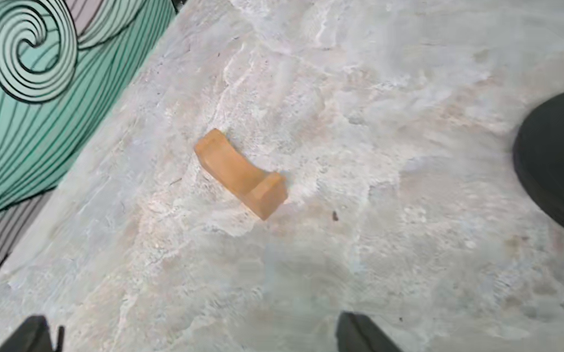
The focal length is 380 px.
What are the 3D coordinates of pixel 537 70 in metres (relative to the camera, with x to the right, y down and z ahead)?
(0.186, -0.078, 0.330)

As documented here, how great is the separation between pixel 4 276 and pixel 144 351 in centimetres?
14.2

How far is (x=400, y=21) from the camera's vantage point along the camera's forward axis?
15.48 inches

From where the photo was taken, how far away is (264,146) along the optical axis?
32.2cm

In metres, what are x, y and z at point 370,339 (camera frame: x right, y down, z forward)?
(0.017, 0.031, 0.092)

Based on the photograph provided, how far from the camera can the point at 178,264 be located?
0.270 m

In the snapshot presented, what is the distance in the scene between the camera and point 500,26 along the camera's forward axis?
0.366 meters

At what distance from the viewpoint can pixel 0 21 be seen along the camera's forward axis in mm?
283

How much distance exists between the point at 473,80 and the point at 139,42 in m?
0.386

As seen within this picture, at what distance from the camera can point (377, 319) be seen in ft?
0.784

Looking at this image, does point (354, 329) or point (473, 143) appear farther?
point (473, 143)

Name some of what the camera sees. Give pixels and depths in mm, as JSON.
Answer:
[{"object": "tan block", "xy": [239, 174], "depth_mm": 293}]

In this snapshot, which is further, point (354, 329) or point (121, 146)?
point (121, 146)

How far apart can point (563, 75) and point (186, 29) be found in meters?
0.363

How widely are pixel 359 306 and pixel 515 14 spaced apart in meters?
0.288

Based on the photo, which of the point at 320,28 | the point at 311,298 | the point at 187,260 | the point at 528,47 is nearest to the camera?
the point at 311,298

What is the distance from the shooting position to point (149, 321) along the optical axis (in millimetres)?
250

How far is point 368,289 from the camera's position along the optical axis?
249mm
